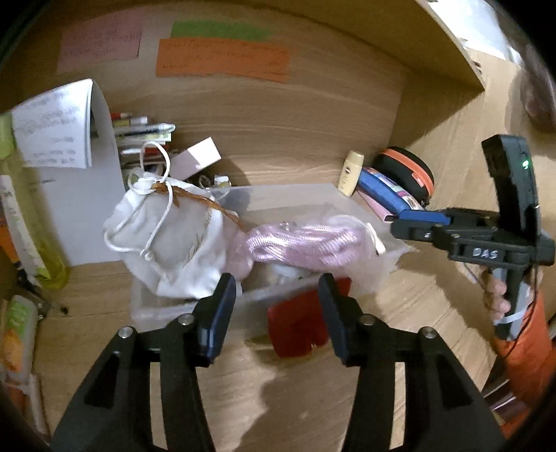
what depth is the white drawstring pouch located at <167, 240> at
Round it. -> approx. 12 centimeters
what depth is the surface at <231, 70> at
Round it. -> approx. 26 centimeters
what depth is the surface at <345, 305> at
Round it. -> approx. 9 centimeters
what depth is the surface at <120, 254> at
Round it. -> approx. 11 centimeters
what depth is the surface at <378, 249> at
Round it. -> approx. 19 centimeters
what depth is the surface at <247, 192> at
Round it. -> approx. 27 centimeters
